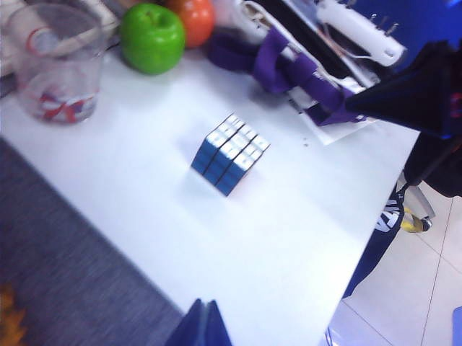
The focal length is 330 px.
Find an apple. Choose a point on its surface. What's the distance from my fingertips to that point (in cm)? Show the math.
Where the fingertips would meet: at (205, 305), depth ≈ 9.5 cm
Apple: at (153, 39), depth ≈ 38.3 cm
Forward = object depth - fingertip depth = 38.3 - 9.5 = 28.8 cm
Right of the fingertips ≈ -8.8 cm
Down from the fingertips ≈ -19.5 cm
Distance = √(forward² + right² + down²) = √(28.8² + (-8.8)² + (-19.5)²) = 35.9 cm
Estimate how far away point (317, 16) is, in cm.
60.2
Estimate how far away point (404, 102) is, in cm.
27.6
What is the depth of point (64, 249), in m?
0.261
